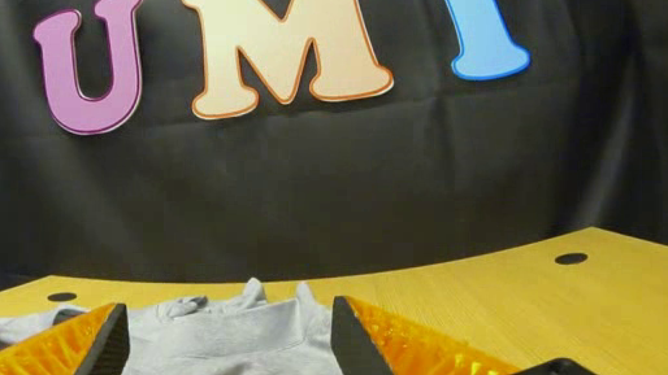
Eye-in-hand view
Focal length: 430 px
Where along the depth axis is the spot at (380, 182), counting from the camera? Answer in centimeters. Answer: ~73.3 cm
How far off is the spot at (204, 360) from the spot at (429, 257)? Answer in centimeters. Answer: ~50.0 cm
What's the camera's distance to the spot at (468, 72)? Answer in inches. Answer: ~29.0 in
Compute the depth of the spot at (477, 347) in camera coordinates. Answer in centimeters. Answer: ~40.3 cm
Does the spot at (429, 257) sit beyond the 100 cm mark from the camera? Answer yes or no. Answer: no
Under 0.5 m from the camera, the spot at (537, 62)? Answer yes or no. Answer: no
